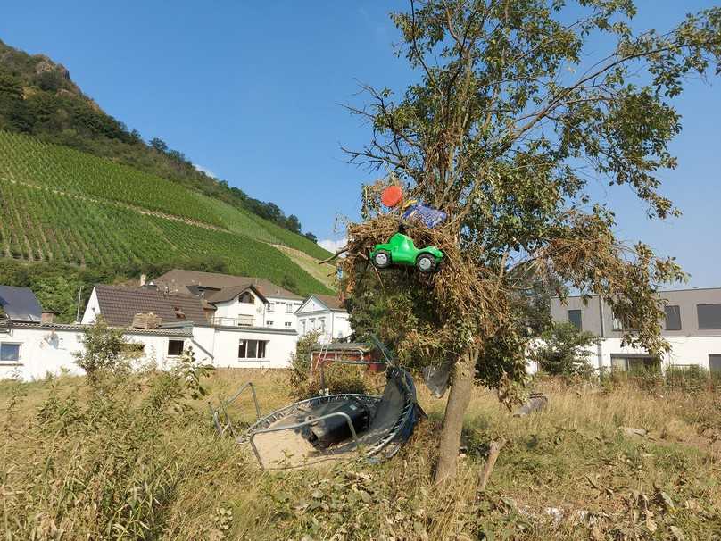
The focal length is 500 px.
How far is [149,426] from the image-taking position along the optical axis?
5400 mm

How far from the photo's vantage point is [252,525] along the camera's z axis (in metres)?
4.78

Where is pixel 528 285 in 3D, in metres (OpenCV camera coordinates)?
(2.42, 0.21, 7.22)

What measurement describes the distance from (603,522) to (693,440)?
871 cm

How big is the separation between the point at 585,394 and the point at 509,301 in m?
11.7

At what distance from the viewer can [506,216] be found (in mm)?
6974

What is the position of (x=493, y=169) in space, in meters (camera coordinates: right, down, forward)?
(1.80, -1.37, 6.79)

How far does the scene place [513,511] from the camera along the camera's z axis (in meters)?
5.07

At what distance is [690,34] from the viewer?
23.2 feet

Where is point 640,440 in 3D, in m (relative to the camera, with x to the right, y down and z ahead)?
(5.88, 3.58, 10.55)

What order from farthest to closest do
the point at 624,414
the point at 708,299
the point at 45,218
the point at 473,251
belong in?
the point at 45,218
the point at 708,299
the point at 624,414
the point at 473,251

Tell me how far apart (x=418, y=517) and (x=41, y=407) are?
18.3 feet

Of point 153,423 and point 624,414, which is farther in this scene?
point 624,414

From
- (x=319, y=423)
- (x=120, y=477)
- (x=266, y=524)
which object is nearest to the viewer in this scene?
(x=120, y=477)

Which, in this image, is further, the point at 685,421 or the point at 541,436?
the point at 685,421

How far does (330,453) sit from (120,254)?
68286 mm

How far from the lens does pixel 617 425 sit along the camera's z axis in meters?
12.4

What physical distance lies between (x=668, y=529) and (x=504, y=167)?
4.53 metres

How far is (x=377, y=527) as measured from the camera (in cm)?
443

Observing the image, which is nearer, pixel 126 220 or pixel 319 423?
pixel 319 423

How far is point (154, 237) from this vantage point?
7760 centimetres

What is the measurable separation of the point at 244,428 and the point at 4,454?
5.57 metres

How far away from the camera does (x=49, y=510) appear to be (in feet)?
11.8
